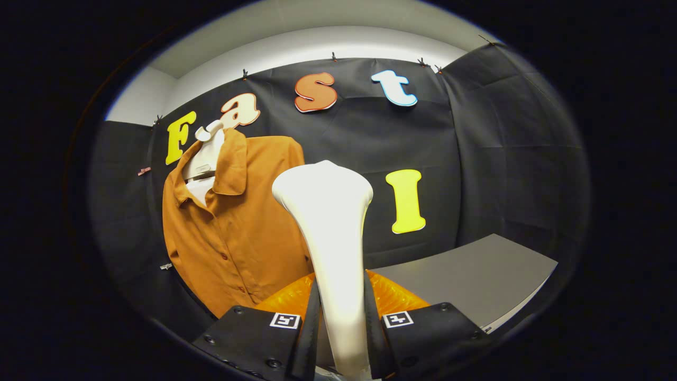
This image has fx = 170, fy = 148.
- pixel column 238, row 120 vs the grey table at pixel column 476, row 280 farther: Pixel column 238, row 120
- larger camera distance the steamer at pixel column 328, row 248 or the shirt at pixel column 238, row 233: The shirt
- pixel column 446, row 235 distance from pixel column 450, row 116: 78 cm
